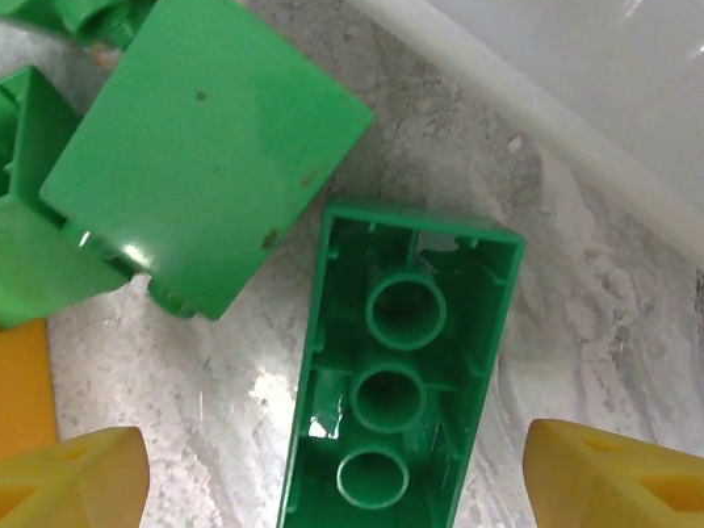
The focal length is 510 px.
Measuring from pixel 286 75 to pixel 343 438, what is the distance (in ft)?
0.213

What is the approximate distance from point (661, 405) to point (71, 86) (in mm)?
139

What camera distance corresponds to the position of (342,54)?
95mm

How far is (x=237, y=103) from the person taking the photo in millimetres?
67

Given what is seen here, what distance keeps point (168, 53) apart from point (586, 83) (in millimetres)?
53

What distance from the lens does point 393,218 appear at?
7.9cm

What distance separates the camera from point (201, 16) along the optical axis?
6.5cm

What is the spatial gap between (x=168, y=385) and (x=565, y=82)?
0.097 meters

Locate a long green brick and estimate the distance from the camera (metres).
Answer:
[388, 393], 0.095 metres

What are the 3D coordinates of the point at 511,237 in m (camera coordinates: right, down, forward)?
(0.025, -0.004, 0.080)

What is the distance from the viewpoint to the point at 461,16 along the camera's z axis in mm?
61

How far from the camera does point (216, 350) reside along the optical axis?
11.1 cm

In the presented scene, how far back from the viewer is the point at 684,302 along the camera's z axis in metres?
0.107

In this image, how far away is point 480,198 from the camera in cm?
10.2

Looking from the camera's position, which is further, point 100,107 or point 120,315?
point 120,315

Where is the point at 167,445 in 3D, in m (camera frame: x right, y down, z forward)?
(-0.043, 0.042, 0.117)

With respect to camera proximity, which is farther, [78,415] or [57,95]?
[78,415]
